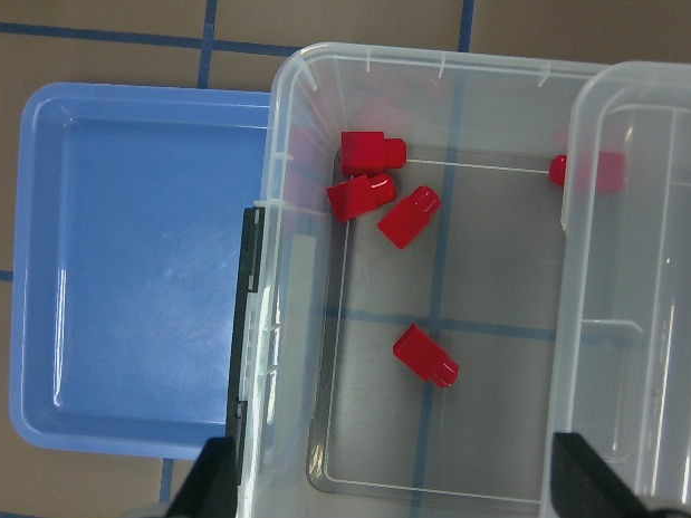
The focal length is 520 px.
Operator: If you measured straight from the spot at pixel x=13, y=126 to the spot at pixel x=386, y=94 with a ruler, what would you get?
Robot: around 0.375 m
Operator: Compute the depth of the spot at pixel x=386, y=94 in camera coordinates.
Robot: around 0.361 m
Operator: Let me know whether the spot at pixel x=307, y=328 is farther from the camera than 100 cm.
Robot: no
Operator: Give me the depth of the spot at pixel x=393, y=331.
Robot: around 0.484 m
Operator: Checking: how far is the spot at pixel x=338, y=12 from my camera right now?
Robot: around 0.484 m
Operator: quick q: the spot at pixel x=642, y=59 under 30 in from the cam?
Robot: yes
